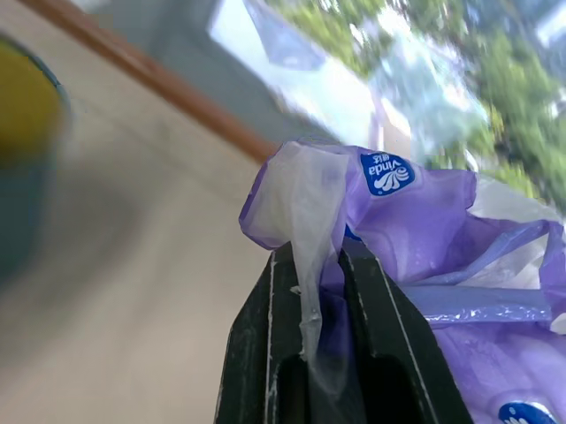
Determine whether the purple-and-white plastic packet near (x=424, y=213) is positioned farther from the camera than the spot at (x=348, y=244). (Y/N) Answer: Y
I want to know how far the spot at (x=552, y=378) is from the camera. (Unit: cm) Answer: Approximately 10.4 cm
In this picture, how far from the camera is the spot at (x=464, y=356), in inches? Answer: Approximately 4.1 in
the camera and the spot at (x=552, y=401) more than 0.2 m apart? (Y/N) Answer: N
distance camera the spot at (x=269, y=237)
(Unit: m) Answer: Approximately 0.106 m
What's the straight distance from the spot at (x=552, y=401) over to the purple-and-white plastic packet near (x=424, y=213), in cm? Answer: Approximately 6.5 cm
